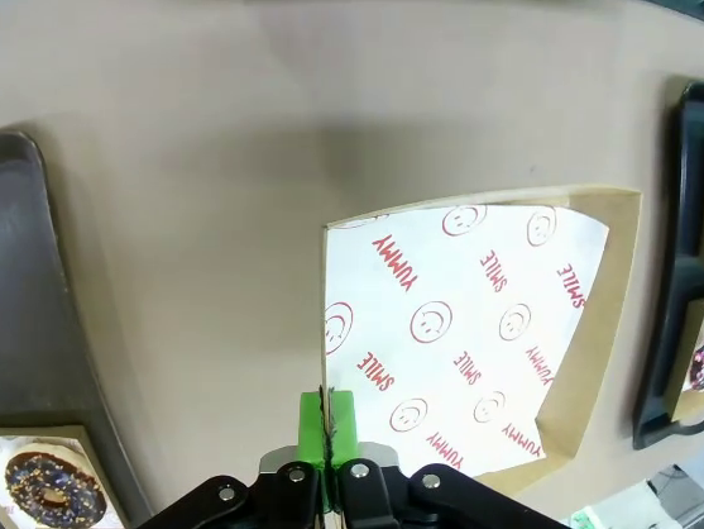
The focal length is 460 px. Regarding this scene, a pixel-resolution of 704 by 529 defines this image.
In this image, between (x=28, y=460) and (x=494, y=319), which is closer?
(x=494, y=319)

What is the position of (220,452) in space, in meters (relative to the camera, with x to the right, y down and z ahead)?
(-0.106, 0.151, 0.337)

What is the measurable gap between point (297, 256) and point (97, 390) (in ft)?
0.60

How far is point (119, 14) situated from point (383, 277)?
246 mm

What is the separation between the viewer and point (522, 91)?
29.7 centimetres

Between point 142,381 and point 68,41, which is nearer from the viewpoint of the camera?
point 68,41

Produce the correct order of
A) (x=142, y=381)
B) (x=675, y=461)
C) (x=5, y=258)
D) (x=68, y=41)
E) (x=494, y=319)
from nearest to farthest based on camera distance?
(x=494, y=319) → (x=68, y=41) → (x=5, y=258) → (x=142, y=381) → (x=675, y=461)

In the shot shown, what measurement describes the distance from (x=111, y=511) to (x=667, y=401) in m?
0.57

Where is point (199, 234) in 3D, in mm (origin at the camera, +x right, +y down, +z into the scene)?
(-99, -20, 285)

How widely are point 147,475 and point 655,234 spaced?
1.639 feet

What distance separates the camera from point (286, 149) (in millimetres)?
280

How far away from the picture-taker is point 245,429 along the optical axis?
0.33 metres

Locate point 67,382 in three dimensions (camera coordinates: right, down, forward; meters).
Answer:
(-0.214, 0.088, 0.291)

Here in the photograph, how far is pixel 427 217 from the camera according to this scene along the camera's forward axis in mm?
129

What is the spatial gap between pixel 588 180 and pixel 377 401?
0.923ft

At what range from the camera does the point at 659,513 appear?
565 millimetres

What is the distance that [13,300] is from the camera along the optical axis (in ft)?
0.87

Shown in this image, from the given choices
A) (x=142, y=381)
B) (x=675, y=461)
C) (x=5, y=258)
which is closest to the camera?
(x=5, y=258)

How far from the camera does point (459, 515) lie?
0.286 feet

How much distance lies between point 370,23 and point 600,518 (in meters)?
0.81

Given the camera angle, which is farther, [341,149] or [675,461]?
[675,461]

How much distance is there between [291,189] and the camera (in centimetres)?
28.8

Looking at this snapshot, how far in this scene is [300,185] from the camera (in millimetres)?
288
